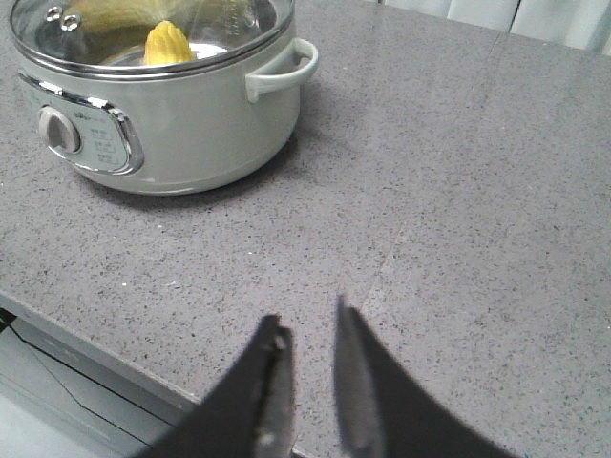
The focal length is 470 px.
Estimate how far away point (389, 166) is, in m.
0.48
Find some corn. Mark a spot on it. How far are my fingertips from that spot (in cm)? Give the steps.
Where the fingertips would meet: at (314, 346), depth ~ 11.7 cm
Corn: at (166, 47), depth ~ 45.4 cm
Ahead = object depth - fingertip depth = 45.4 - 11.7 = 33.7 cm
Right of the fingertips ~ -13.3 cm
Down from the fingertips ~ -19.6 cm
Distance = sqrt(ahead**2 + right**2 + down**2) = sqrt(33.7**2 + (-13.3)**2 + (-19.6)**2) = 41.2 cm
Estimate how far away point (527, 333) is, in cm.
35.3
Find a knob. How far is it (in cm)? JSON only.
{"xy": [58, 133], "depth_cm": 37.0}
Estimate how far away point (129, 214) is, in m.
0.43
